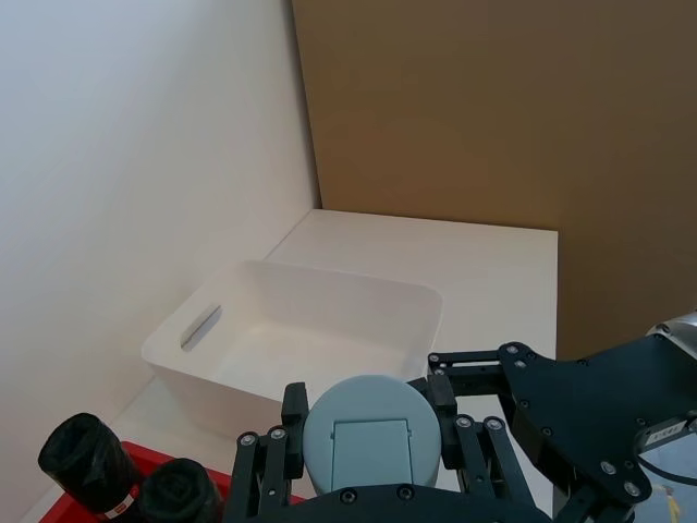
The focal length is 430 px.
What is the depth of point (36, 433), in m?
0.432
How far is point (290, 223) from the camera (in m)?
0.889
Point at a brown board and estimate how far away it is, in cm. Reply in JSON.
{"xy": [546, 114], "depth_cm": 69.5}
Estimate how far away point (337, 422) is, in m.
0.156
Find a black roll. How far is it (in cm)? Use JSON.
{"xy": [178, 495], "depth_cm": 26.7}
